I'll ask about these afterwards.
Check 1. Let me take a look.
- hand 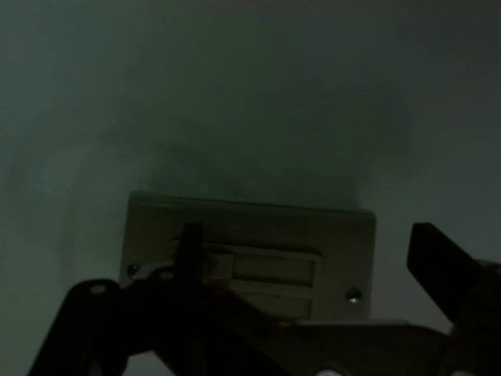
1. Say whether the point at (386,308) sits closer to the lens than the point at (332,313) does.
Nope.
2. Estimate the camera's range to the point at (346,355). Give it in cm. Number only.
8.6
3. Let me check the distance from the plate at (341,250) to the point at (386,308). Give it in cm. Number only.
5.9
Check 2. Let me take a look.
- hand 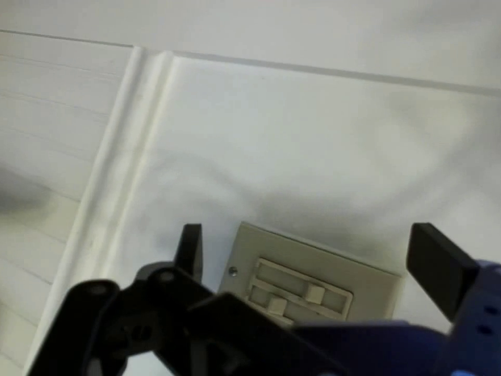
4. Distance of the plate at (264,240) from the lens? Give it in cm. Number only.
26.9
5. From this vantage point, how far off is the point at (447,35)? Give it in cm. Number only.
27.8
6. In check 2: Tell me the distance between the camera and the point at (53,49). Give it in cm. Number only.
42.6
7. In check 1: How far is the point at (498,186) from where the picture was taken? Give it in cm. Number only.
20.6
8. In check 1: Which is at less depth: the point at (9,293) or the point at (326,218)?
point at (326,218)
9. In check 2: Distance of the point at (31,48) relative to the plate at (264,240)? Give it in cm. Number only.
37.5
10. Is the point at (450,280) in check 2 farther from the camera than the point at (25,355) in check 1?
Nope.
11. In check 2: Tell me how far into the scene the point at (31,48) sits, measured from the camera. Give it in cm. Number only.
44.0
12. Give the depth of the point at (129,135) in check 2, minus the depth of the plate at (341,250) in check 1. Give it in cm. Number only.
19.2
